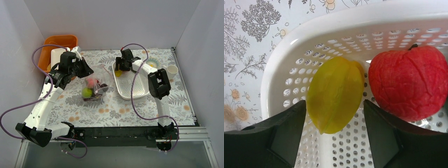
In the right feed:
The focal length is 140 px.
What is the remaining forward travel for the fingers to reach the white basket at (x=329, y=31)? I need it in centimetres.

0.5 centimetres

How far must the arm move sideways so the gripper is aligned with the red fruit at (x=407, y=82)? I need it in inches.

2.1 inches to the right

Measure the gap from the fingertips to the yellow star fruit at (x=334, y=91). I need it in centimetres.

2.4 centimetres

